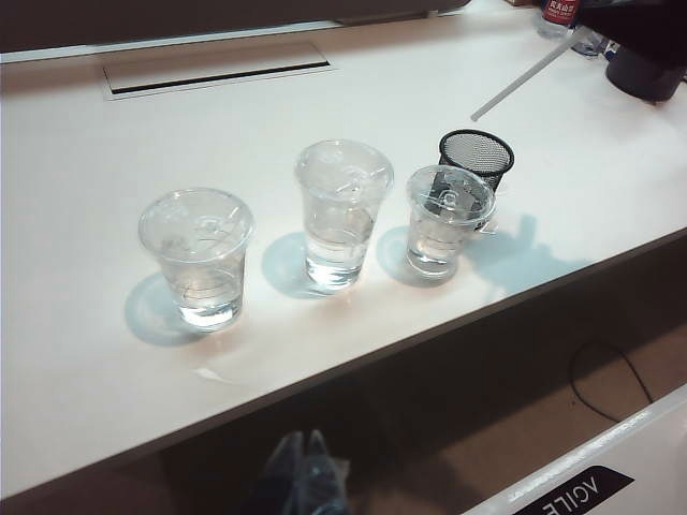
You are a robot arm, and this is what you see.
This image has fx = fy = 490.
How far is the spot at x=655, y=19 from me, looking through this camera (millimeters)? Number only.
375
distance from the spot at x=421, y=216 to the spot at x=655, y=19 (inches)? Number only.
10.1
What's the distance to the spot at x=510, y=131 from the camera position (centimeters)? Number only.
82.4
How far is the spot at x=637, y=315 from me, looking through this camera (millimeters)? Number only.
1524
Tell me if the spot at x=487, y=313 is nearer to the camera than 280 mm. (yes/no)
no
